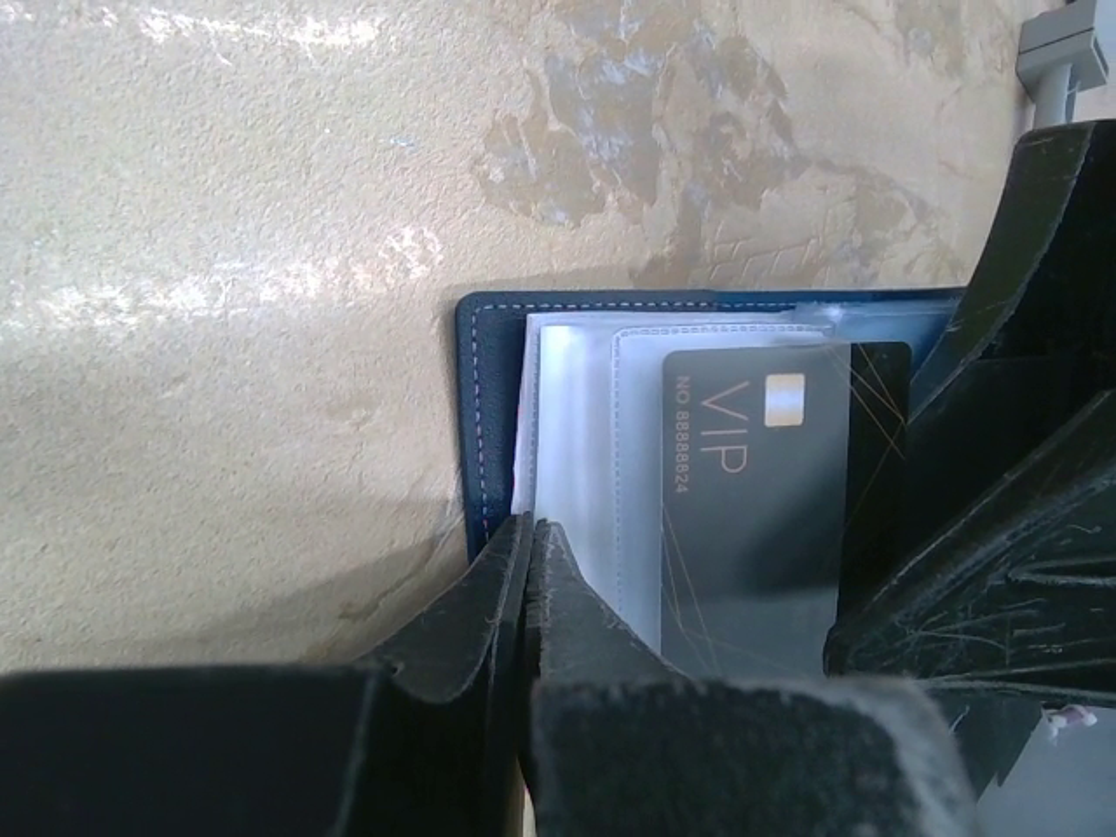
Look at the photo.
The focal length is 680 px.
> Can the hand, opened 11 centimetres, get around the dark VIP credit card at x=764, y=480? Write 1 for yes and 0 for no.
1
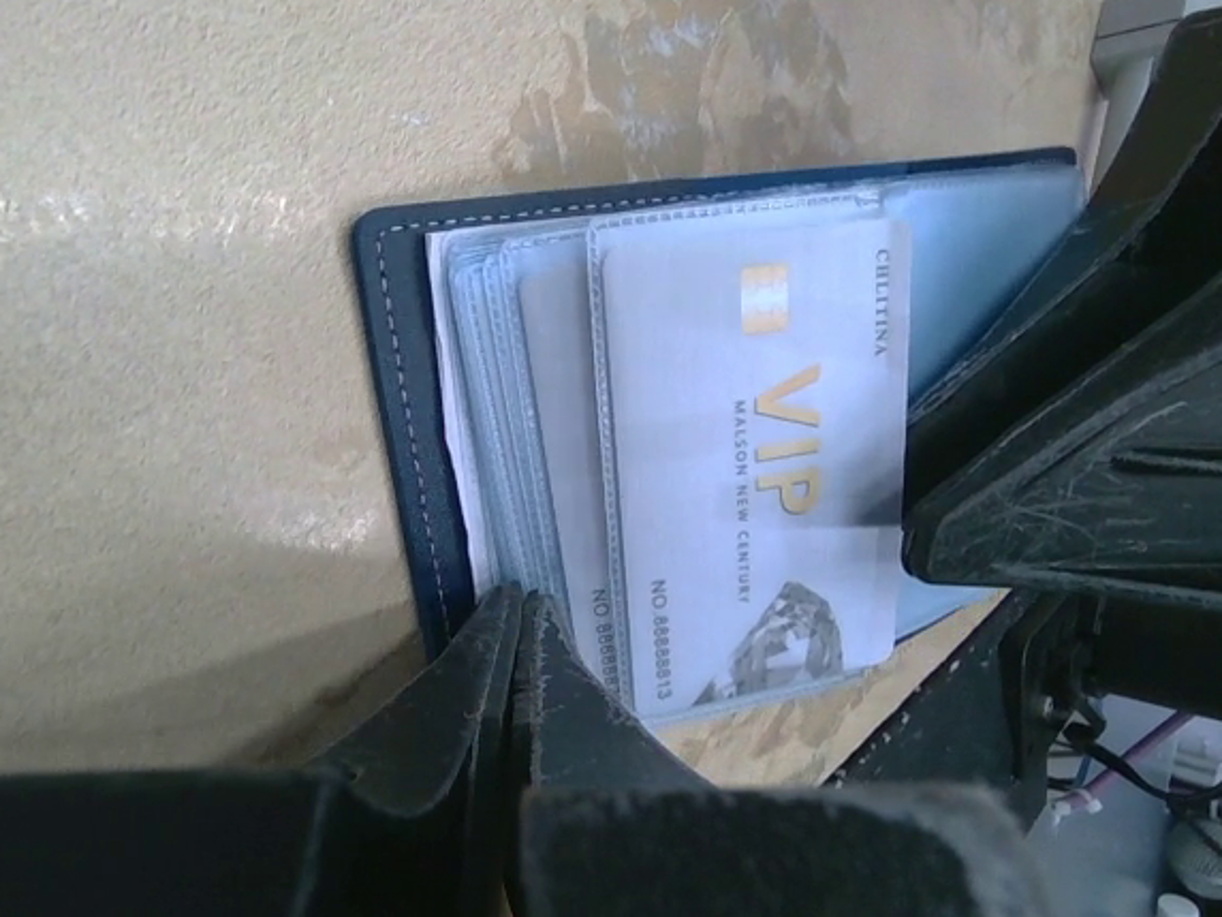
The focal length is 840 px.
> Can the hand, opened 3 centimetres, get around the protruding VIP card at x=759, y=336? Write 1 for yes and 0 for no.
0
